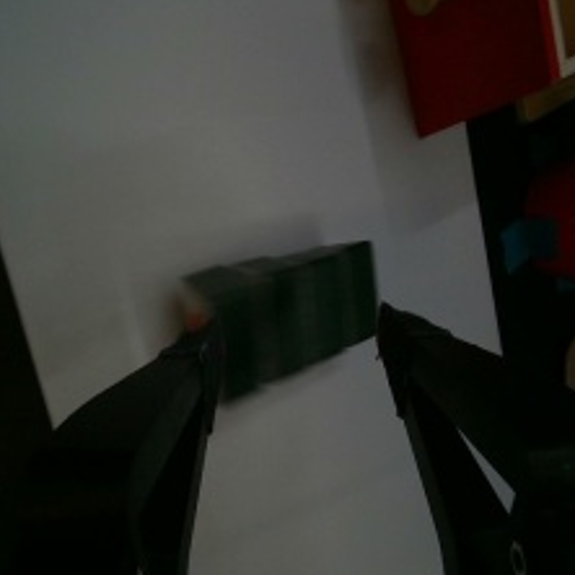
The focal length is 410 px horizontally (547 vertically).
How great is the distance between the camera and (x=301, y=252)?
0.222 metres

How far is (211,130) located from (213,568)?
6.80 inches

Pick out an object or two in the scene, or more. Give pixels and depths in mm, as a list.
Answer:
- dark green sushi roll (286, 312): 180 mm

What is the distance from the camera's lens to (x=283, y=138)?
223mm

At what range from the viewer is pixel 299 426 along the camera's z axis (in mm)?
231

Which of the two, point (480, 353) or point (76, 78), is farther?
point (76, 78)

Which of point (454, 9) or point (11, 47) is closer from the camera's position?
point (11, 47)

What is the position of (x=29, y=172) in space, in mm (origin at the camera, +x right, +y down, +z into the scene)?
(-115, -38, 177)

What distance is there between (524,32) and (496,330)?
6.26 inches

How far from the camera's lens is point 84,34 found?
18.5cm

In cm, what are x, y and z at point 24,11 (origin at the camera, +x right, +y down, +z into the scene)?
(-11.6, -9.1, 17.5)

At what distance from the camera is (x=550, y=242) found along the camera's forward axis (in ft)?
0.919

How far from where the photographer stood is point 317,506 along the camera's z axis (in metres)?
0.237

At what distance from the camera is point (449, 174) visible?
26.9 centimetres

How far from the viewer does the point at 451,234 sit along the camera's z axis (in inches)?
10.66

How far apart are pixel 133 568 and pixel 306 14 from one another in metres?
0.222

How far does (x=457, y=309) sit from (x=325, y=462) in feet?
0.390

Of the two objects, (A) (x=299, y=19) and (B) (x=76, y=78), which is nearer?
(B) (x=76, y=78)
